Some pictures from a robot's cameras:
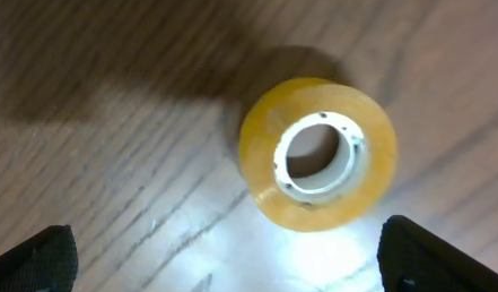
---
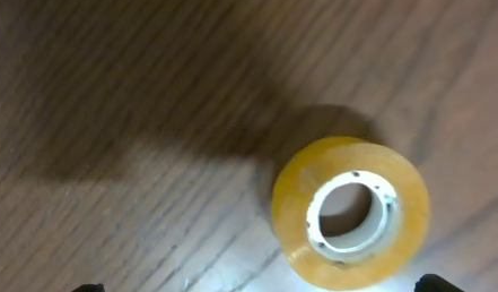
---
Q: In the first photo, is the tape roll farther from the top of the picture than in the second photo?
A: no
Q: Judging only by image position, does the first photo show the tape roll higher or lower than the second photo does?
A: higher
